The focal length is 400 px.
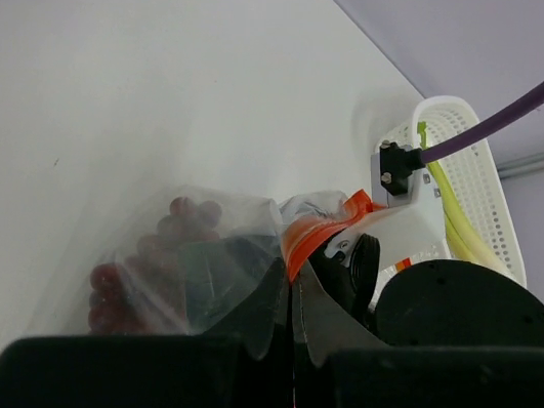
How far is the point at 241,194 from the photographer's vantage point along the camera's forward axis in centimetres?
41.7

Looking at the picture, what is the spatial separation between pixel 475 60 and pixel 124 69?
1.881 ft

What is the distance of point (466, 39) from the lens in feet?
2.07

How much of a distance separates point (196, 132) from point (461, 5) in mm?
461

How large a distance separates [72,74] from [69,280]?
0.17 metres

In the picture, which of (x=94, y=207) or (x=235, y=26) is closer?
(x=94, y=207)

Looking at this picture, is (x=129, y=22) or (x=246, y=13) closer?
(x=129, y=22)

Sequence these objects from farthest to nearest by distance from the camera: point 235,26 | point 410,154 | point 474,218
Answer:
point 474,218 → point 235,26 → point 410,154

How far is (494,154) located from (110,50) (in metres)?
0.80

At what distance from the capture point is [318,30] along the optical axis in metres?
0.56

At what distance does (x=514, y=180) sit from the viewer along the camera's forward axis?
86.0 centimetres

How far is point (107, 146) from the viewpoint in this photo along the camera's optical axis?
0.34 meters

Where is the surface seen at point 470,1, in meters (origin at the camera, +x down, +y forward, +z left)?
(-0.296, 0.578, -0.291)

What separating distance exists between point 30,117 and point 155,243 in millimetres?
134

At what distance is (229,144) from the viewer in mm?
422

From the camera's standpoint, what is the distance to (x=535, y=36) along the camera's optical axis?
1.961ft

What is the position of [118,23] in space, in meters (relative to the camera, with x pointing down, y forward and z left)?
(-0.164, 0.373, 0.140)

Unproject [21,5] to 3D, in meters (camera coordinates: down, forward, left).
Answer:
(-0.155, 0.324, 0.196)

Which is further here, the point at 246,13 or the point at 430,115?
the point at 430,115

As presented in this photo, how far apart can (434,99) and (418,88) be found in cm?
20.0

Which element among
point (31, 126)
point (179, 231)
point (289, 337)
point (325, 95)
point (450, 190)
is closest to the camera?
point (289, 337)

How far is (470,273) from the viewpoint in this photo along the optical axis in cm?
12.6

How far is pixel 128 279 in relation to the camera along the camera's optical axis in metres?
0.32
